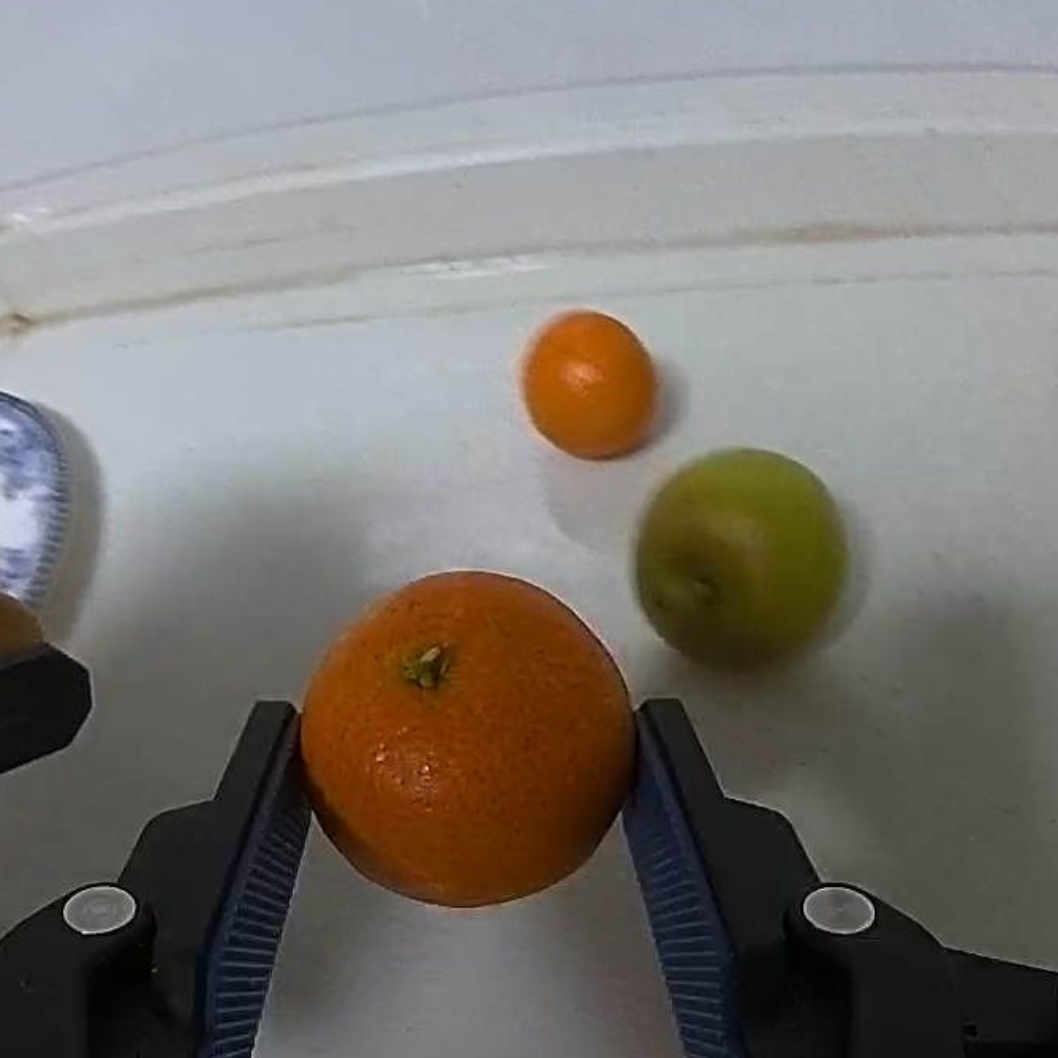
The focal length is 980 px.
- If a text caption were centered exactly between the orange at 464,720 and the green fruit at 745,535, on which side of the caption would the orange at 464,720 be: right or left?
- Left.
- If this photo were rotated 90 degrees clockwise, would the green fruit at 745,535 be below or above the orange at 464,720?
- Below.
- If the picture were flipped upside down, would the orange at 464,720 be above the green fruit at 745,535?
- Yes.
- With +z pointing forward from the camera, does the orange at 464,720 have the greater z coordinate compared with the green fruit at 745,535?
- No.
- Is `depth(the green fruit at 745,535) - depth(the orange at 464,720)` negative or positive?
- Positive.
